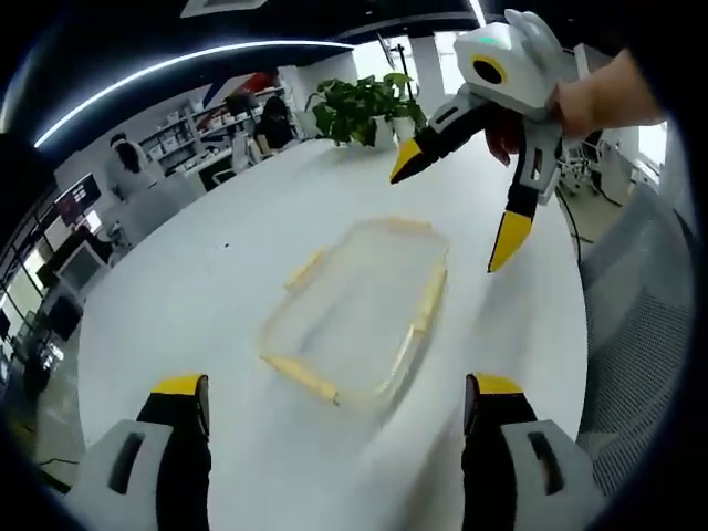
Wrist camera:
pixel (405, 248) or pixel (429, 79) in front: Pixel (405, 248)
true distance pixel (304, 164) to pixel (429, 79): 496 cm
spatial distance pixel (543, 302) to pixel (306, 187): 56 cm
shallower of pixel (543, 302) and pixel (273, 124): Pixel (543, 302)
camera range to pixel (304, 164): 78 cm
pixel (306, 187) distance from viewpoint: 58 cm
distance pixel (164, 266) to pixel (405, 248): 56 cm
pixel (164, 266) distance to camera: 46 cm
